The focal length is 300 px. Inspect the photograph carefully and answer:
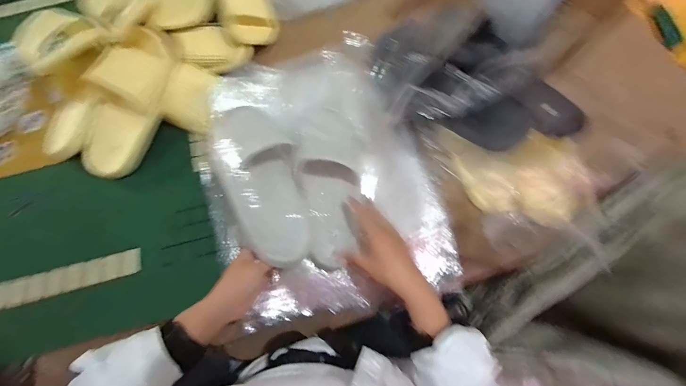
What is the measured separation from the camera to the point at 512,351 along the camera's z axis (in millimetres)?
494

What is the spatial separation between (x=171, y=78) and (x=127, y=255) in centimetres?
30.5

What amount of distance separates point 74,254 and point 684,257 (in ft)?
3.419

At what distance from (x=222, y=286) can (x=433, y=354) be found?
280mm

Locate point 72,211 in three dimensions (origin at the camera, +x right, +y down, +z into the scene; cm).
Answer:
(-48.9, 3.4, 54.6)

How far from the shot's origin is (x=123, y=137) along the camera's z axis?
0.522 m

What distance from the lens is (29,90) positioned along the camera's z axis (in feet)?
1.945

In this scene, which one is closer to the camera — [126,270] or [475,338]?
[475,338]

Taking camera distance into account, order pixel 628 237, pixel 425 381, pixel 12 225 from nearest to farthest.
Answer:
pixel 425 381 → pixel 628 237 → pixel 12 225

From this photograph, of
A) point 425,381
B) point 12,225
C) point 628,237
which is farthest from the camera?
point 12,225

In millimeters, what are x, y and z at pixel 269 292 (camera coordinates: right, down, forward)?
(-115, 156, 471)

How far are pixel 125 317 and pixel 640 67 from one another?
95.2cm

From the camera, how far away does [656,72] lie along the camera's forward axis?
1.680ft

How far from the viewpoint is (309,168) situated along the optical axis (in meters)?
0.469

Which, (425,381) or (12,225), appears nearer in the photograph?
(425,381)

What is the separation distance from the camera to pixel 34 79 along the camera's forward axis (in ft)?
1.930

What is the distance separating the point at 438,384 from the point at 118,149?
0.610 meters

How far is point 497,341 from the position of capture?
49.3 centimetres

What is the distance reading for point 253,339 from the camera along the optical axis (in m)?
0.461

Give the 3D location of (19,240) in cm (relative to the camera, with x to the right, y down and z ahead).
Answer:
(-55.9, 8.2, 52.2)

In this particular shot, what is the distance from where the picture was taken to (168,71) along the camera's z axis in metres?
0.512

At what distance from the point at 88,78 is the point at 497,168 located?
2.253 feet
